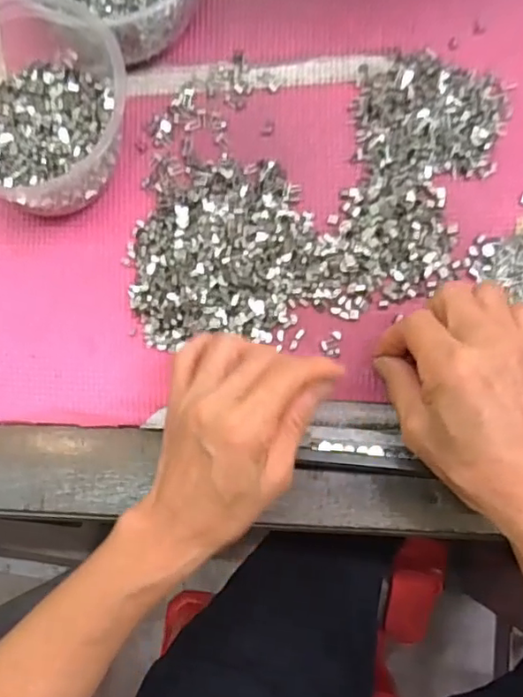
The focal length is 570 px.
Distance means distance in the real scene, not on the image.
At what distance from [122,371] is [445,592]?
817mm

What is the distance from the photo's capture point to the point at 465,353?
0.303 metres

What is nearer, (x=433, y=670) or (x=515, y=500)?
(x=515, y=500)

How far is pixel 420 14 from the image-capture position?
1.519 ft

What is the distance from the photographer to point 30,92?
16.20 inches

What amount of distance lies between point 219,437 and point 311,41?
0.291 meters

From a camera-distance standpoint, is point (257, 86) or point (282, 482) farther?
point (257, 86)

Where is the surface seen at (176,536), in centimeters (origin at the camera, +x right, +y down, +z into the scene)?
(-4.7, 10.6, 29.5)

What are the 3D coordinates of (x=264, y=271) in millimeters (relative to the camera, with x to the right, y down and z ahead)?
(-2, -37, 393)

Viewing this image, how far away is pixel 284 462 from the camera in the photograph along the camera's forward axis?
1.024 feet

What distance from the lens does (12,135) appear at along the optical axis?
0.403 m

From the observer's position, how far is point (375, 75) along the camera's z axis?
1.454 feet

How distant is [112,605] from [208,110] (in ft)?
1.065

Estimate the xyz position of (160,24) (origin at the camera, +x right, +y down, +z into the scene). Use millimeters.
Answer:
(-67, -180, 420)

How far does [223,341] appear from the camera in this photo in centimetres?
33.3

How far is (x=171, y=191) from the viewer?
41.7 cm

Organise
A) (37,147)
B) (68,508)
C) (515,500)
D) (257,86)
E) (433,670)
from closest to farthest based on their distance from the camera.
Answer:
(515,500) → (68,508) → (37,147) → (257,86) → (433,670)

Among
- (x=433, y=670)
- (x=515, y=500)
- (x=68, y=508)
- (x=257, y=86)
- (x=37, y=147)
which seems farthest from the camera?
(x=433, y=670)

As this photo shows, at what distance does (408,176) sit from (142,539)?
27.9cm

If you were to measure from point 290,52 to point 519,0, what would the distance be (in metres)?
0.142

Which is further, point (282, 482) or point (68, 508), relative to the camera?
point (68, 508)

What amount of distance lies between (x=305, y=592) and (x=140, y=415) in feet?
1.023

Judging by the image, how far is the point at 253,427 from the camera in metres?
0.289
